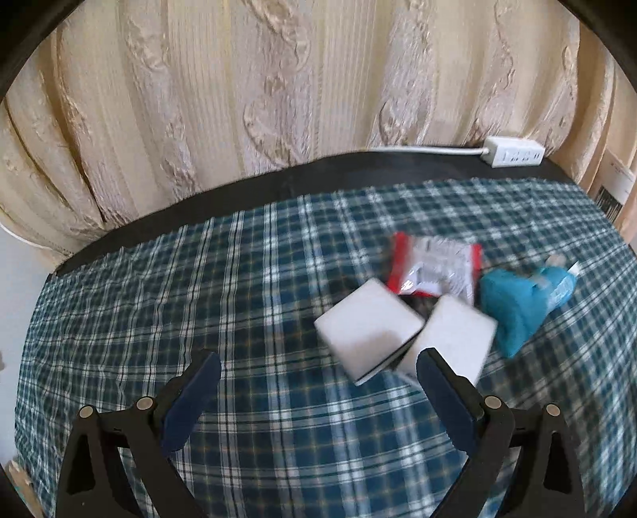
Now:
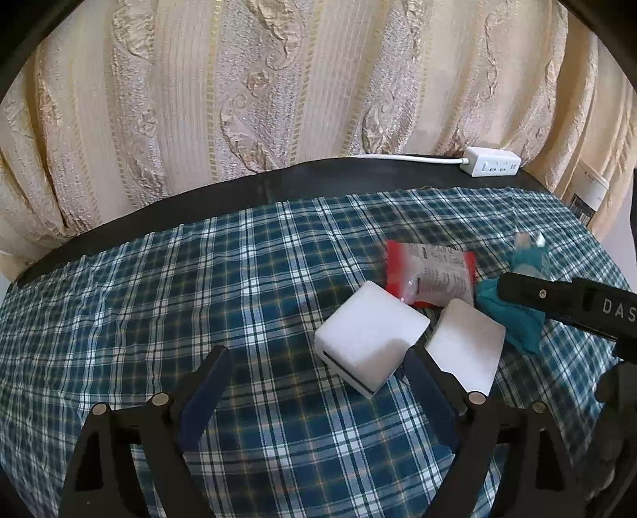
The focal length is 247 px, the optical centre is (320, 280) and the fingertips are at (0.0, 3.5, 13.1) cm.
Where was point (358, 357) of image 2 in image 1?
[353, 347]
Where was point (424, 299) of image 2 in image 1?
[424, 289]
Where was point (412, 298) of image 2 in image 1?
[412, 288]
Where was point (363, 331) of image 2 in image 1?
[358, 324]
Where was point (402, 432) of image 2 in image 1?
[391, 409]
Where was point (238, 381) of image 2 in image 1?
[254, 355]
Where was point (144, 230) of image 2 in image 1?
[179, 223]
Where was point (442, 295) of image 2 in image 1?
[442, 286]
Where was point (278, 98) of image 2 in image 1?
[295, 99]
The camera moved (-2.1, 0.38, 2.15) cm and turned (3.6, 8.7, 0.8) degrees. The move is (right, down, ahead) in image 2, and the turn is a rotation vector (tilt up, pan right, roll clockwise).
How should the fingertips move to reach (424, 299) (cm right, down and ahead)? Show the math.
Match in image 1: (424, 289)
Lens distortion: small
With the camera's turn undone = (424, 289) rotated by (-3.6, -8.7, -0.8) degrees = (383, 303)
Parallax in x = 383 − 424 = -41 px
Pixels from centre = 383 − 320 = 63 px
Depth = (focal length × move right − pixels from centre × move ahead) / parallax = (247 × (-2.1) − 63 × 2.15) / (-41) = (-518.7 − 135.45) / (-41) = -654.15 / (-41) = 16.0 cm
Right of the camera ≈ 7.2 cm
Down from the camera ≈ 1.3 cm
Offset = (right, down, depth) − fingertips = (7.2, 1.3, 16.0) − (0.0, 3.5, 13.1) = (7.2, -2.2, 2.9) cm
If I closed now, would that point be between the fingertips? no
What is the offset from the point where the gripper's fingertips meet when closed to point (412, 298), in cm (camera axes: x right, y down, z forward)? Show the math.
Match in image 1: (412, 288)
Lens distortion: small
With the camera's turn undone = (412, 288) rotated by (-3.6, -8.7, -0.8) degrees = (372, 302)
Parallax in x = 372 − 412 = -40 px
Pixels from centre = 372 − 320 = 52 px
Depth = (focal length × move right − pixels from centre × move ahead) / parallax = (247 × (-2.1) − 52 × 2.15) / (-40) = (-518.7 − 111.8) / (-40) = -630.5 / (-40) = 15.8 cm
Right of the camera ≈ 6.2 cm
Down from the camera ≈ 1.2 cm
Offset = (right, down, depth) − fingertips = (6.2, 1.2, 15.8) − (0.0, 3.5, 13.1) = (6.2, -2.3, 2.7) cm
If I closed now, would that point be between the fingertips? no
